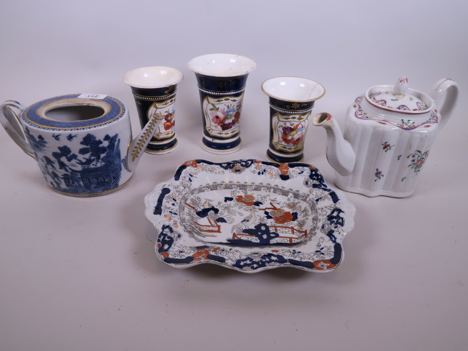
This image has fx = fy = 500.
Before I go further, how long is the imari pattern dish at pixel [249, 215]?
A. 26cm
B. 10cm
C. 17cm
A.
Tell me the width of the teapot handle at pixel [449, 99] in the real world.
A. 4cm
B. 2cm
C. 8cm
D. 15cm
A.
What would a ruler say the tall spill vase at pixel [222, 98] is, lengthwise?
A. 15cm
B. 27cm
A.
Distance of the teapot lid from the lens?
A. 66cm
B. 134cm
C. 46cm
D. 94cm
A.
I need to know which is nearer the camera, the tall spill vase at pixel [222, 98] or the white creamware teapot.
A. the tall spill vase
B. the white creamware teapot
B.
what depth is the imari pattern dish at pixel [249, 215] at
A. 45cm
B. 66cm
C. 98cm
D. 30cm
B.
